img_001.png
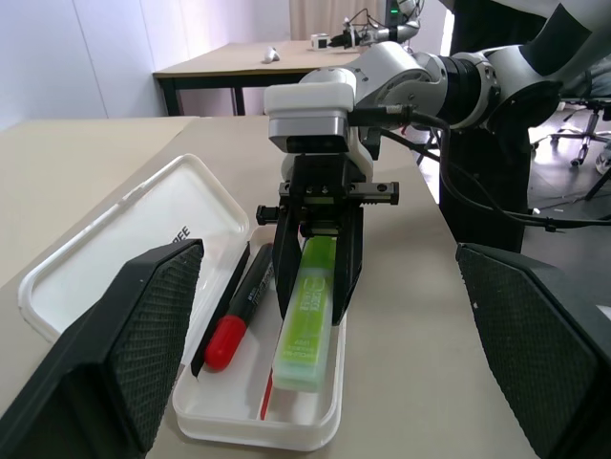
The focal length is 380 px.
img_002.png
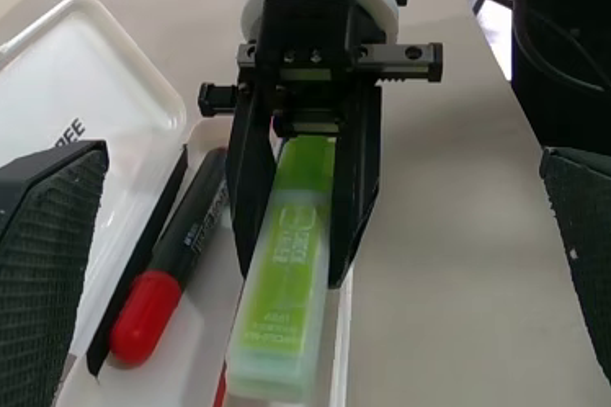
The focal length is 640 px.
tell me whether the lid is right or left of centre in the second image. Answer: left
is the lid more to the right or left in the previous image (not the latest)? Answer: left
